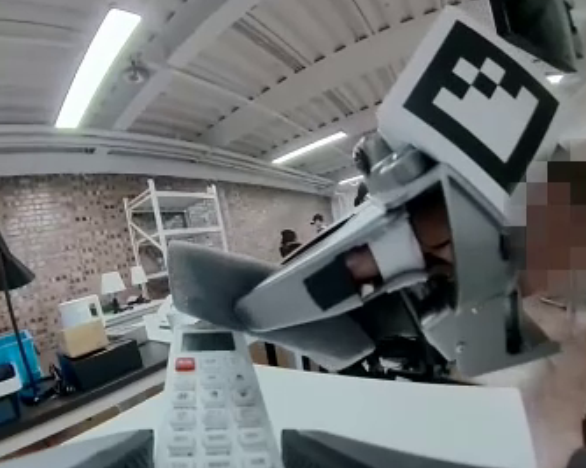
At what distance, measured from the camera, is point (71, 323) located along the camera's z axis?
2.661 feet

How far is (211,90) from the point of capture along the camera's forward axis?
2.709 m

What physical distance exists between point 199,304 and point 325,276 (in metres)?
0.079

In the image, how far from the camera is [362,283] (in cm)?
12.2

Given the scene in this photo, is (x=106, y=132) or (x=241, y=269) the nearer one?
(x=241, y=269)

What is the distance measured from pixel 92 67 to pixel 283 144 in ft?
12.016

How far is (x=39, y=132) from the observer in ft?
5.235

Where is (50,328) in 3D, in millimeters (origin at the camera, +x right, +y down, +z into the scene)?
(-2140, 762, 1585)

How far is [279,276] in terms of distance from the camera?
13.2 centimetres

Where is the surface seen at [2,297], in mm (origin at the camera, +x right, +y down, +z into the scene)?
(-2379, 388, 1299)

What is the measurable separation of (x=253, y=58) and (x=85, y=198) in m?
2.183

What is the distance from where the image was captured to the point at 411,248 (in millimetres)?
111

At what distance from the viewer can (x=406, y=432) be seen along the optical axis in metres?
0.274

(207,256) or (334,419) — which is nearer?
(207,256)

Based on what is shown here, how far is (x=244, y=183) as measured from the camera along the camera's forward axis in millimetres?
4475

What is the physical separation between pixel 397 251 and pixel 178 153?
3489mm

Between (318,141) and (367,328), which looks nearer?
(367,328)
